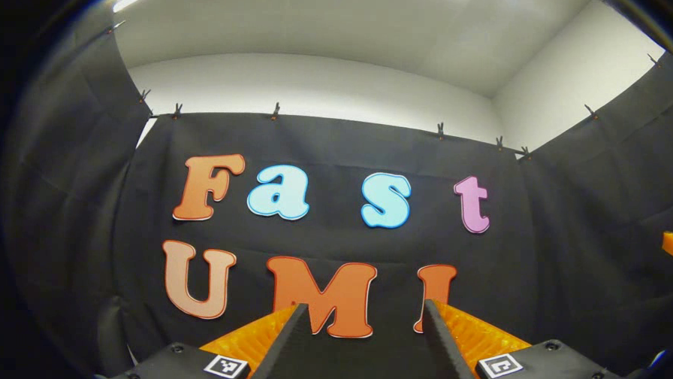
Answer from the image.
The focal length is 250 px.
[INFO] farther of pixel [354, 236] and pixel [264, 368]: pixel [354, 236]
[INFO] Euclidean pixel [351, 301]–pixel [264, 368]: 21.4 inches
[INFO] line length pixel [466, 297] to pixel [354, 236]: 14.5 inches
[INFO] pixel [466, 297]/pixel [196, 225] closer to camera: pixel [466, 297]
